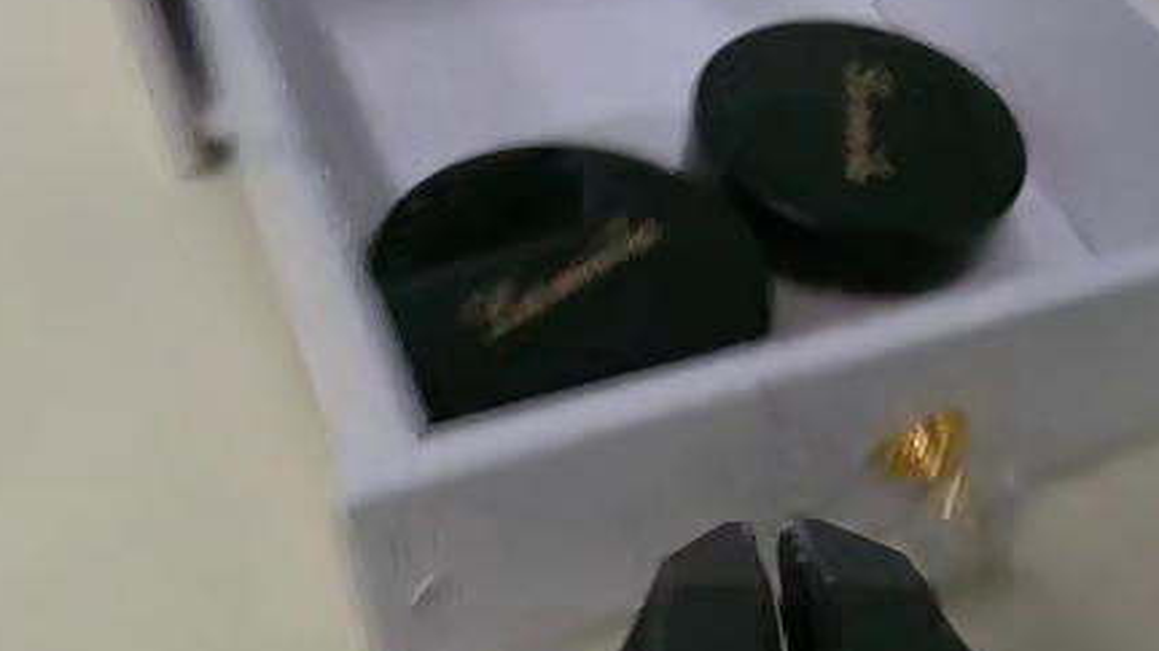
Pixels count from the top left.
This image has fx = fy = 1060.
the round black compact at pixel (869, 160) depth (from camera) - 6.3 inches.
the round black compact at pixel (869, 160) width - 2.0 inches.
